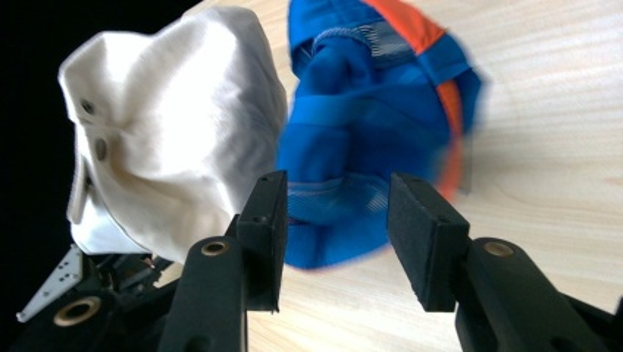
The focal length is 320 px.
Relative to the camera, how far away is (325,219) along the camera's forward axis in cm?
17.1

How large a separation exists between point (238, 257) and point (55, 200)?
1.248 metres

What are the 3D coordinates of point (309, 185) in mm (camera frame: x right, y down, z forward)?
(-1, 5, 165)

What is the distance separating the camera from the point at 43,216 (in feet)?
3.256

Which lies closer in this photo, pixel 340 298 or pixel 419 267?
pixel 419 267

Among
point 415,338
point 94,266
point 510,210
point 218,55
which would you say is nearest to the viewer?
point 218,55

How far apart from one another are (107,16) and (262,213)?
1408mm

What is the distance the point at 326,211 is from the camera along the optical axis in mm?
170

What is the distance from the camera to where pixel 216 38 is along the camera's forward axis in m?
0.194

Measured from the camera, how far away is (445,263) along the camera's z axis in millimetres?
74

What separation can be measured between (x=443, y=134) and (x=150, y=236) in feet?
0.591

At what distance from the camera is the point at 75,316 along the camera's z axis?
55 mm

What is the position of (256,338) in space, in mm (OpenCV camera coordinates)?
(-73, 217, 423)

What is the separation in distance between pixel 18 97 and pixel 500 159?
49.71 inches

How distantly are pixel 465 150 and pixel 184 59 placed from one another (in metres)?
0.235

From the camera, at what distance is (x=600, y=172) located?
0.734 feet

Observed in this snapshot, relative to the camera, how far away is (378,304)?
32.0 centimetres

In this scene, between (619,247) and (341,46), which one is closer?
(341,46)

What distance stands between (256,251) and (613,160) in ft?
0.878

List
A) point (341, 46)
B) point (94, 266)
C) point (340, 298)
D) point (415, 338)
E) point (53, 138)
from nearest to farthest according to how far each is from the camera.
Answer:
point (341, 46) < point (415, 338) < point (340, 298) < point (94, 266) < point (53, 138)

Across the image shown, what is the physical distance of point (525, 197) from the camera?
25.0cm

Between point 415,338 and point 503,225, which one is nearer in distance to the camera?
point 503,225

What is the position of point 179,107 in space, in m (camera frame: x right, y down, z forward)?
(-0.082, -0.042, 0.199)
